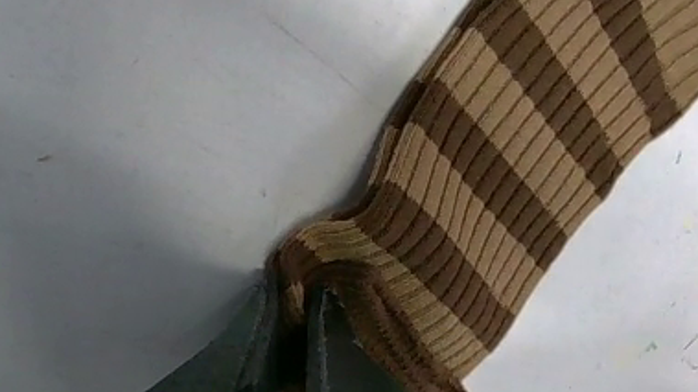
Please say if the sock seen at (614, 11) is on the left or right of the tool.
Pretty sure it's right.
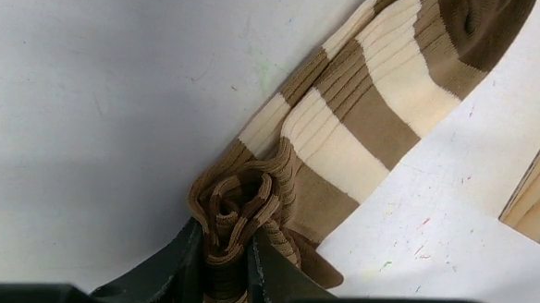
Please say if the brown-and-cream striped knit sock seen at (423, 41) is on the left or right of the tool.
Pretty sure it's right.
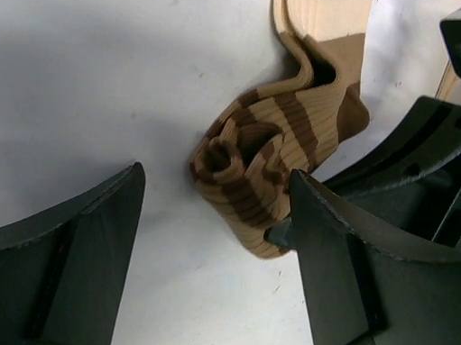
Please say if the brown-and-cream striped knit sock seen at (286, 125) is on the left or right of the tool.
Pretty sure it's right.
